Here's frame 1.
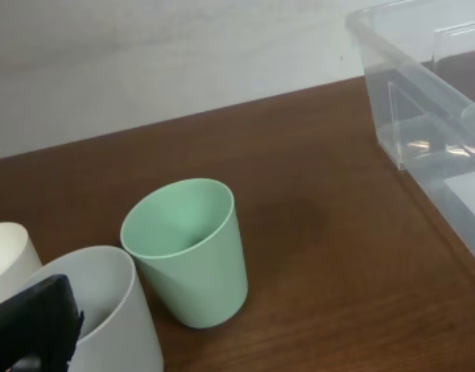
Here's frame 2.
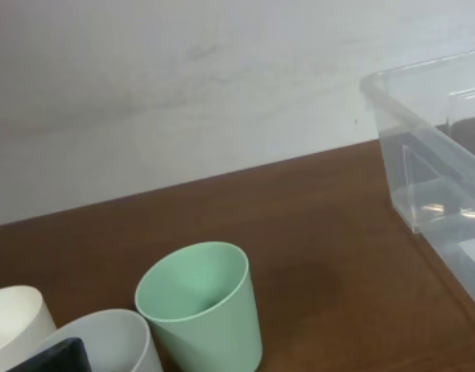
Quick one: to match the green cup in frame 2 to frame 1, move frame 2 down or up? up
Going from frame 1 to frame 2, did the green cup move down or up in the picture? down
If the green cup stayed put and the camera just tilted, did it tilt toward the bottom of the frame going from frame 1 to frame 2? no
